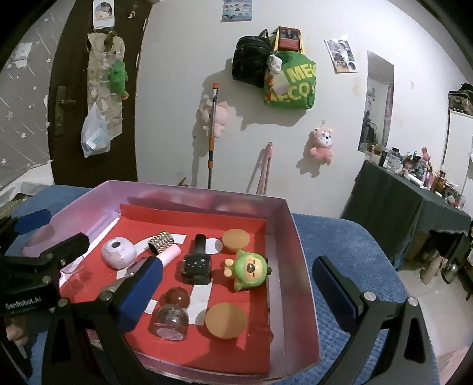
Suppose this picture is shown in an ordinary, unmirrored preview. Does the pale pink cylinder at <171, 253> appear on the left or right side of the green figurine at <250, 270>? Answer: left
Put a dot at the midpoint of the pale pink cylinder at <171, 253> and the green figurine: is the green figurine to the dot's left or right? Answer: right
